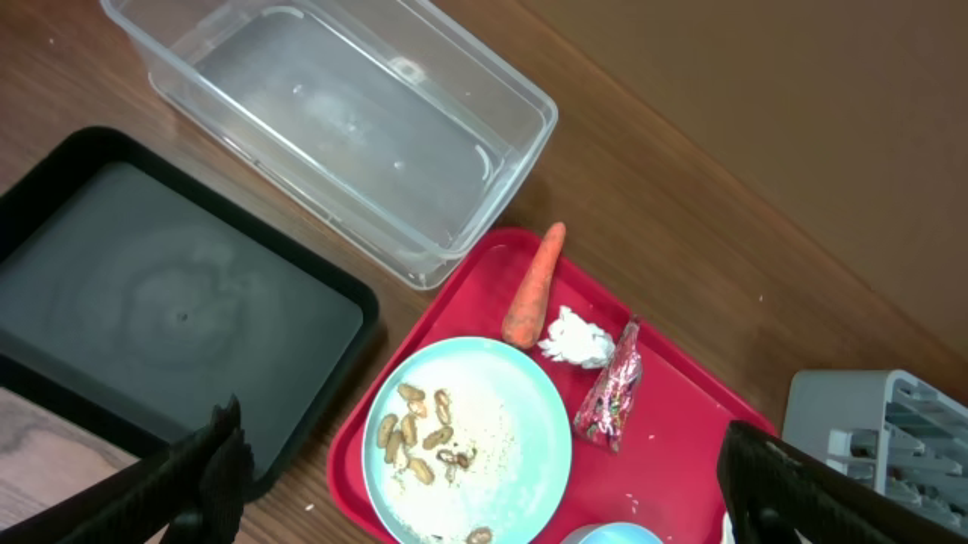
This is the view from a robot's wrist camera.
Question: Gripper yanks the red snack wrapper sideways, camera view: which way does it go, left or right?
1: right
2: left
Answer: 2

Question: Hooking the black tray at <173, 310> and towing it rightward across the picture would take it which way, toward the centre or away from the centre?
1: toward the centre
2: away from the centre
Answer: 1

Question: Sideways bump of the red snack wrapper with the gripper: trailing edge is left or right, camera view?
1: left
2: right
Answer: 1

